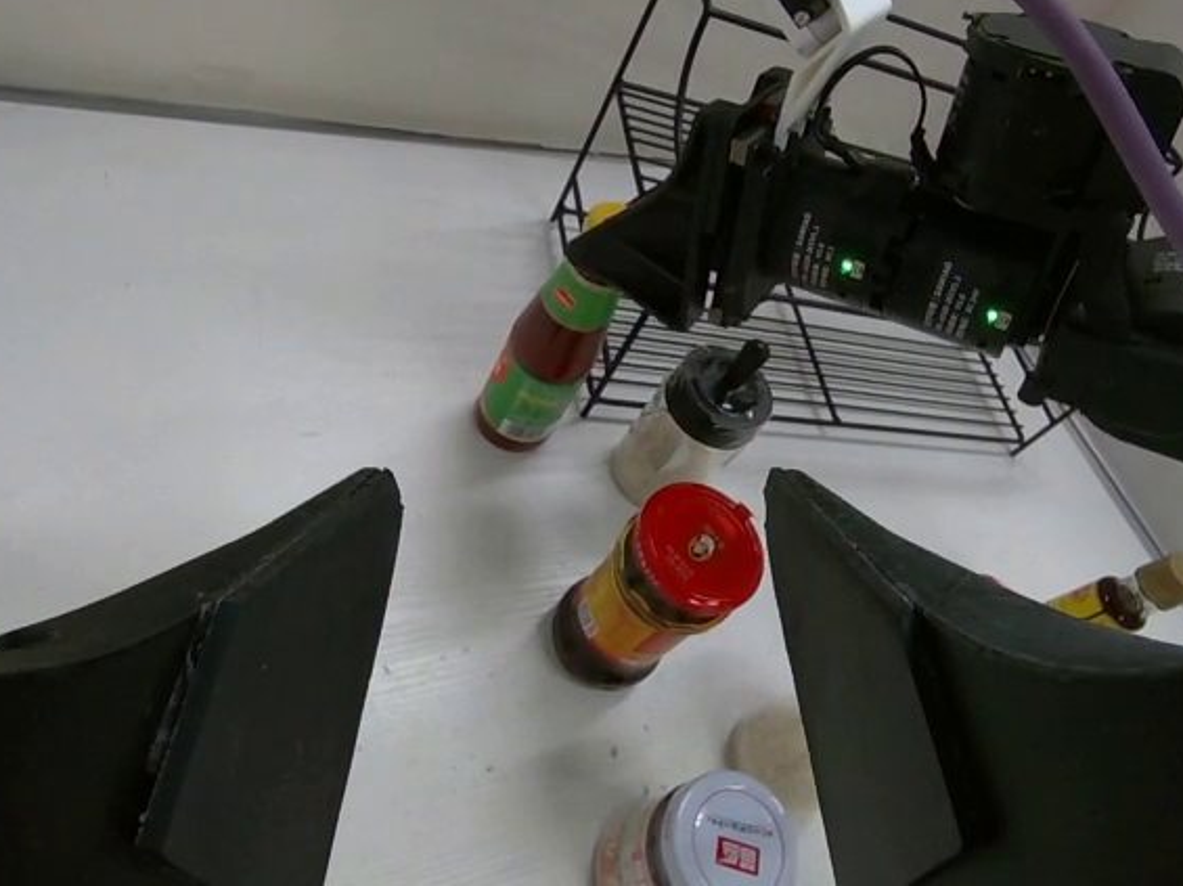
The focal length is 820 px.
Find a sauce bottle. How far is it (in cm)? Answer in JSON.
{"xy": [553, 342], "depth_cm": 45.9}
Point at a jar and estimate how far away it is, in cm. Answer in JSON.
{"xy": [717, 828], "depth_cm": 34.6}
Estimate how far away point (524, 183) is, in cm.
68.7
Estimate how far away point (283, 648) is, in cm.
9.3
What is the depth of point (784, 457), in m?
0.621
